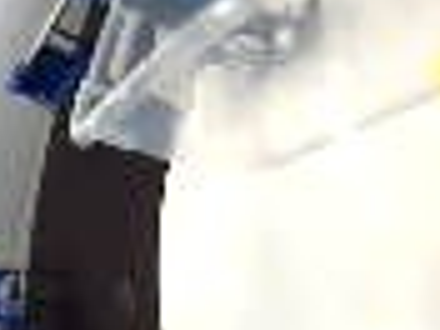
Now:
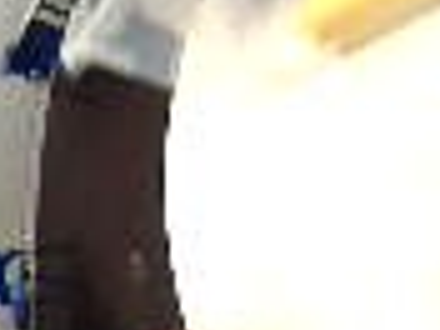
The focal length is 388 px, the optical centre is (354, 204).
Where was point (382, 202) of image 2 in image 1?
[352, 276]
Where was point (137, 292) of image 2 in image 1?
[124, 323]
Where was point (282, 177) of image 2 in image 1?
[266, 243]
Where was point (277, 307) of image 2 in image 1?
out of view
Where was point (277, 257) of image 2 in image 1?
[258, 316]
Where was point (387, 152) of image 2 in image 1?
[360, 230]
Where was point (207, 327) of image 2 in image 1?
out of view
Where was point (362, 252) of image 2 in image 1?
[332, 319]
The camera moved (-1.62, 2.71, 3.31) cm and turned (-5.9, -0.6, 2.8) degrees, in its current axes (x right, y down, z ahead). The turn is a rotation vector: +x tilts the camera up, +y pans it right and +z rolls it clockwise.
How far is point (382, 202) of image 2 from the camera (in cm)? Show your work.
Same point in image 1: (352, 276)
Lens distortion: small
Corrected for the turn = (352, 276) rotated by (5.9, 0.6, -2.8) degrees = (359, 235)
Disparity in y = 235 - 202 = 33 px
Pixels from centre = 235 - 204 = 31 px
Depth = (focal length * move down - pixels from centre * move ahead) / disparity = (388 * 2.71 - 31 * 3.31) / 33 = (1051.48 - 102.61) / 33 = 948.87 / 33 = 28.8 cm
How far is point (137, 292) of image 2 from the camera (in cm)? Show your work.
Same point in image 1: (124, 323)
Lens distortion: too large to triangulate
Estimated depth ≈ 177.1 cm
